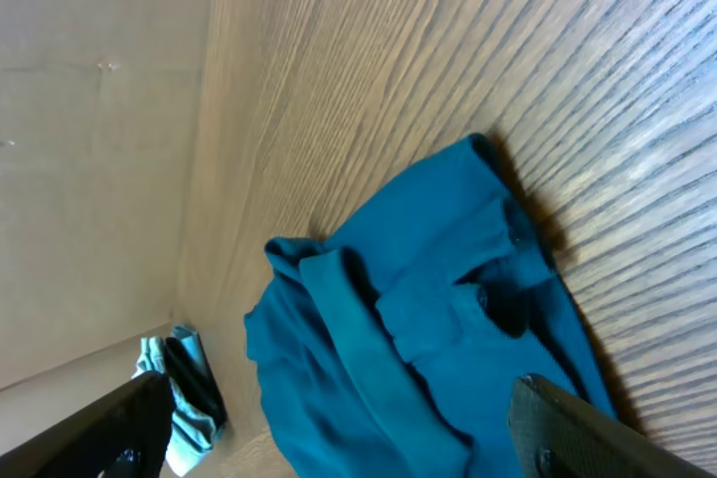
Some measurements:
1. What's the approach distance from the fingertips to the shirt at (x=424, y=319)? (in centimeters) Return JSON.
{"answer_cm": 13.5}
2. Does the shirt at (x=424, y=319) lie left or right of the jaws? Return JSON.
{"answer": "right"}
